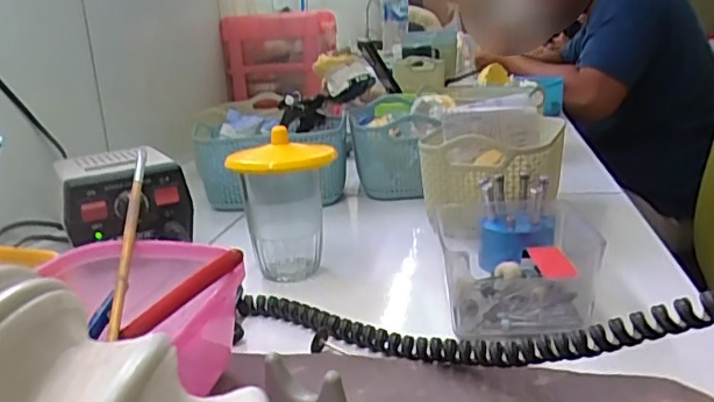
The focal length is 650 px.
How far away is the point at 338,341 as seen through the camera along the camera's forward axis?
0.40 metres

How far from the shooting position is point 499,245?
480 millimetres

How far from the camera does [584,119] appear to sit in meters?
1.18

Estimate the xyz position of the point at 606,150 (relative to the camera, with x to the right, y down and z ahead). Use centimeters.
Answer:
(48.4, -9.8, 125.2)

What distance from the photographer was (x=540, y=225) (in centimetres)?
48.0

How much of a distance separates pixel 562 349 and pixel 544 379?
38mm

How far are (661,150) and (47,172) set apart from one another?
114.5 cm

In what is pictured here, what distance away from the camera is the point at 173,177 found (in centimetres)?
56.1

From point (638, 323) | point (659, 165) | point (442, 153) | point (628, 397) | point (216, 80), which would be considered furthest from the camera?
point (659, 165)

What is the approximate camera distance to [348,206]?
72.9 centimetres

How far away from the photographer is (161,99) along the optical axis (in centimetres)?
134.6

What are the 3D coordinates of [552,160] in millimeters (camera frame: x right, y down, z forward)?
(164, -34, 541)

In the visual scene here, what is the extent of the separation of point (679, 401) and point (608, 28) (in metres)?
1.04

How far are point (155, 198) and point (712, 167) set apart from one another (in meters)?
1.04

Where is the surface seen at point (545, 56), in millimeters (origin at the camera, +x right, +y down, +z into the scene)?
(471, -361, 1609)

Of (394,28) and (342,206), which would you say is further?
(394,28)

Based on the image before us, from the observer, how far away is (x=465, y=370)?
35.7 centimetres

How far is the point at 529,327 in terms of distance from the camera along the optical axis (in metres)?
0.40

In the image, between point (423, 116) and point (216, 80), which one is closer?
point (423, 116)

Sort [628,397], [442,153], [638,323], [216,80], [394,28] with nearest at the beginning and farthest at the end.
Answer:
[638,323] → [628,397] → [442,153] → [216,80] → [394,28]

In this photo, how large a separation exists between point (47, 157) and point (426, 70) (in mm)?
979

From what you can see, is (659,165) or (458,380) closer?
(458,380)

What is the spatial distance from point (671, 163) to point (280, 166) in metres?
1.12
